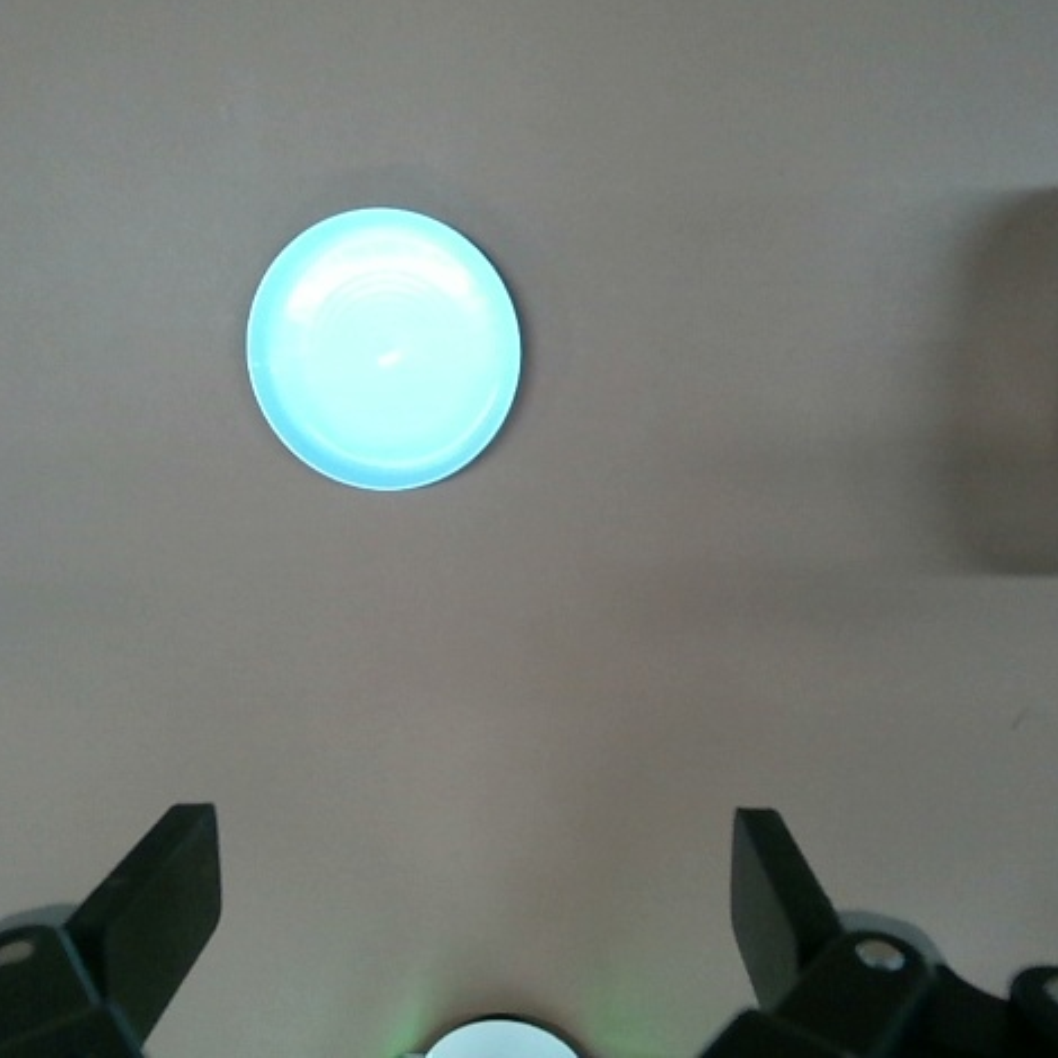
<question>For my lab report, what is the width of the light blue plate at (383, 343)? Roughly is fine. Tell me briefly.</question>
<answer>Maybe 0.18 m.</answer>
